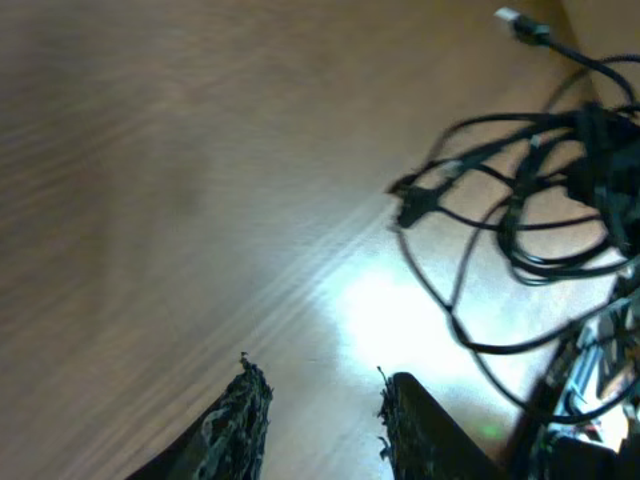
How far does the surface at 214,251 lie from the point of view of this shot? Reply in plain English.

About 30.7 centimeters from the camera.

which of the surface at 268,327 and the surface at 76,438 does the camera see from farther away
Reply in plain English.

the surface at 268,327

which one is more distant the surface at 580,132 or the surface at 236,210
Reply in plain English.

I think the surface at 236,210.

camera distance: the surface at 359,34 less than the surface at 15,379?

no

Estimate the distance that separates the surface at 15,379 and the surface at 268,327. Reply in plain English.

Around 15.4 centimeters.

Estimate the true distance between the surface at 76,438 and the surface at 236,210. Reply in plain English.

~17.1 centimeters

